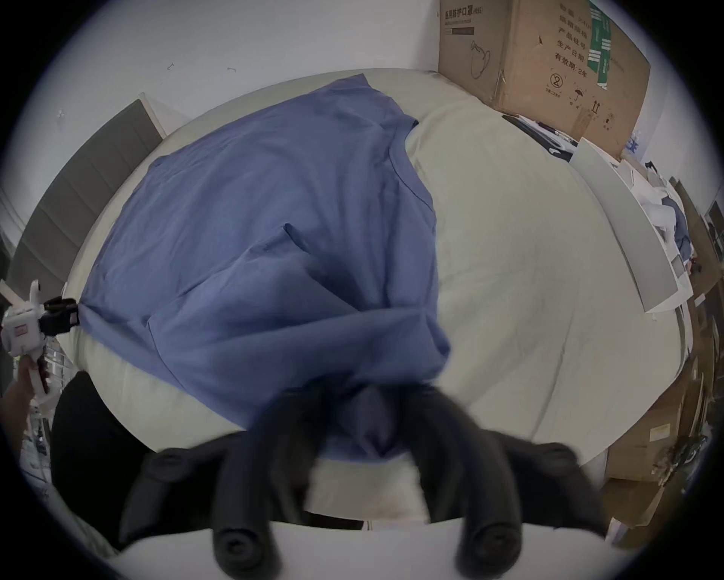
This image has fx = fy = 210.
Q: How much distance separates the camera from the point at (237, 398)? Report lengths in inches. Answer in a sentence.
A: The camera's distance to the point at (237, 398) comes out to 4.3in.
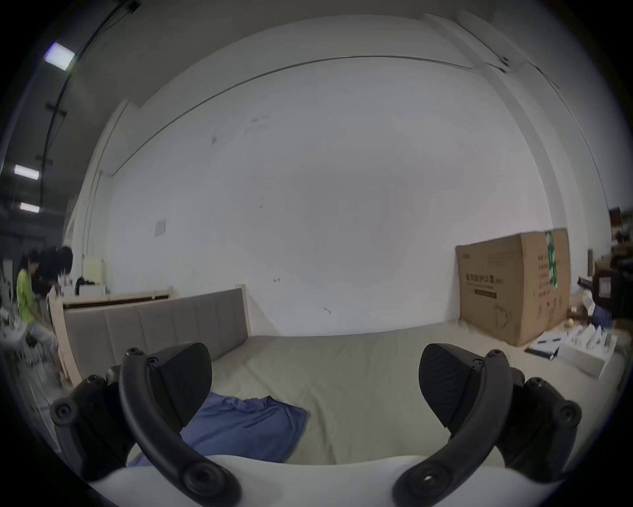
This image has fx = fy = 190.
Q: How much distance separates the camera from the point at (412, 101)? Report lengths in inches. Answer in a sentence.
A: The camera's distance to the point at (412, 101) comes out to 45.2in.
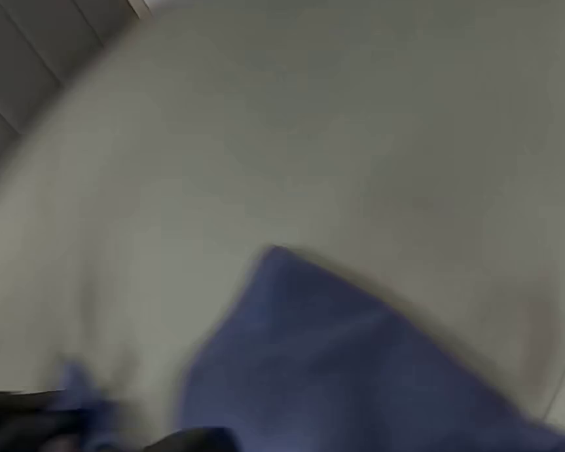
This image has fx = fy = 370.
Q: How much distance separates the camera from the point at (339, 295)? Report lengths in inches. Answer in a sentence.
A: The camera's distance to the point at (339, 295) comes out to 7.3in.
